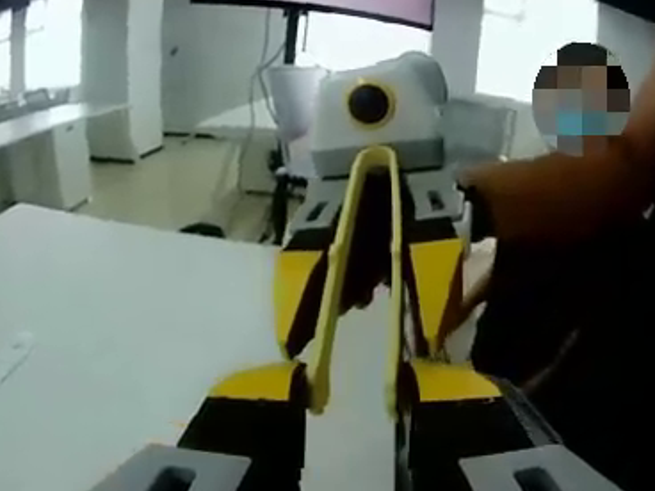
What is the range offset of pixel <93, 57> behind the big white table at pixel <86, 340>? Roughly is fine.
Approximately 2.8 m.
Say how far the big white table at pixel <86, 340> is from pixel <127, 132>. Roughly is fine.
Approximately 3.9 m.
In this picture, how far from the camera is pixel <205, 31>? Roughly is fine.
Approximately 4.1 m.
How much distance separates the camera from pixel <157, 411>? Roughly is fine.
Approximately 0.4 m.
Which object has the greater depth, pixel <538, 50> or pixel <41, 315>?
Pixel <538, 50>.
